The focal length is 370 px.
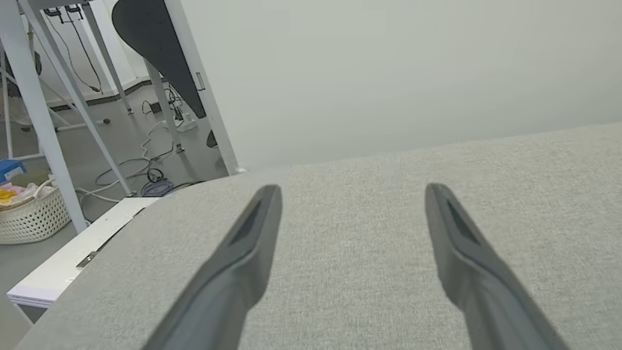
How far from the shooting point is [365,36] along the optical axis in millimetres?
623

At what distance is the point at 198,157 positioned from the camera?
1650 millimetres

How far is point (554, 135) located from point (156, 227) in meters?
0.490

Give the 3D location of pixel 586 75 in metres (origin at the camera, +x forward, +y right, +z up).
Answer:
(0.596, 0.484, 0.176)

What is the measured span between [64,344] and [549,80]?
762 mm

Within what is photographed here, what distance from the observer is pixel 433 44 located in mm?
611

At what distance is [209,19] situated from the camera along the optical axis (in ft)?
2.131

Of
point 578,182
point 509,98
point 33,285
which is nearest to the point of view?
point 578,182

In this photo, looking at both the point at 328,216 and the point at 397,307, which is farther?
the point at 328,216

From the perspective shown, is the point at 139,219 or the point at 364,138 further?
the point at 364,138

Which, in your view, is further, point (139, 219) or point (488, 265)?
point (139, 219)

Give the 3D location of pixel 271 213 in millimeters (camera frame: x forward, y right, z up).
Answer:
(95, -10, -10)

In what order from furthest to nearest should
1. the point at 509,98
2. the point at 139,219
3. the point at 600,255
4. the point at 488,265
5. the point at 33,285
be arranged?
the point at 33,285, the point at 509,98, the point at 139,219, the point at 600,255, the point at 488,265

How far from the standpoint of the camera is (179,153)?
1.737 metres

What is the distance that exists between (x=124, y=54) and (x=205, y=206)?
280.1cm

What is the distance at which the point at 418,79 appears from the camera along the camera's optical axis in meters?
0.647

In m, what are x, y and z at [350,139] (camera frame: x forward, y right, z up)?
(0.731, 0.080, 0.073)

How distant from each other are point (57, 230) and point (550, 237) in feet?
4.765

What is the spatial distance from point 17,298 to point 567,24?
3.668 feet

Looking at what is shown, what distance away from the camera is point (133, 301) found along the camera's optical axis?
33.1 centimetres

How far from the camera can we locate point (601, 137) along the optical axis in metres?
0.385

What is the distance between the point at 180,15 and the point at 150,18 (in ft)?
2.333

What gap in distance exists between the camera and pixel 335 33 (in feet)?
2.057
